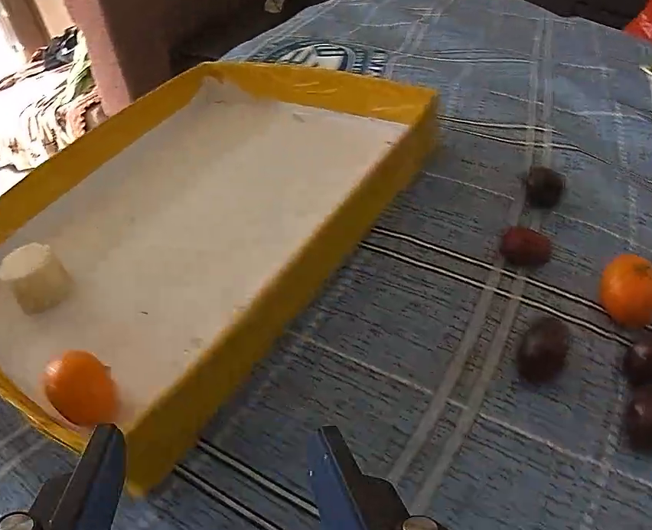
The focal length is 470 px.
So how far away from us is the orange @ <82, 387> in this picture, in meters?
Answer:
0.172 meters.
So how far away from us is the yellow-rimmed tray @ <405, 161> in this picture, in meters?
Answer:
0.282 meters.
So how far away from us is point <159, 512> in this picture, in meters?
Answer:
0.159 meters.
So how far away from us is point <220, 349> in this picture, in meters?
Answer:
0.172 meters.
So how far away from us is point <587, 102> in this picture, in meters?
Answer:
0.362 meters.
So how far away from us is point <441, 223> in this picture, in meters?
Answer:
0.278 meters.
